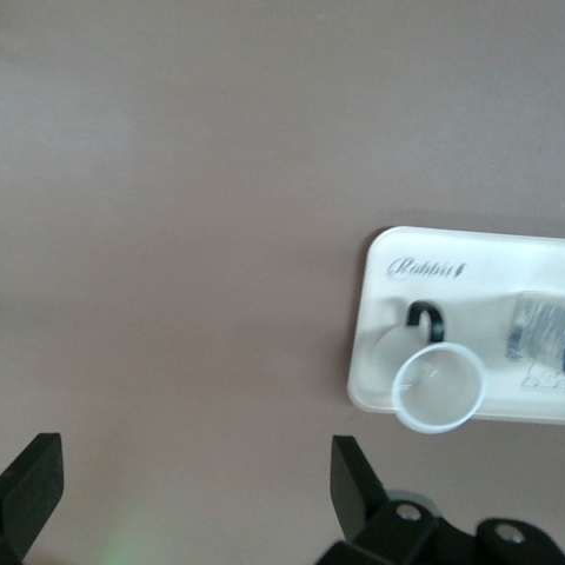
Width of the cup please.
A. 23.8 cm
B. 3.0 cm
C. 6.0 cm
D. 12.0 cm
D. 12.0 cm
Estimate depth: the milk.
A. 45.2 cm
B. 31.9 cm
A. 45.2 cm
From this vantage point, how far off is the cup?
A. 13.0 cm
B. 26.2 cm
C. 52.9 cm
C. 52.9 cm
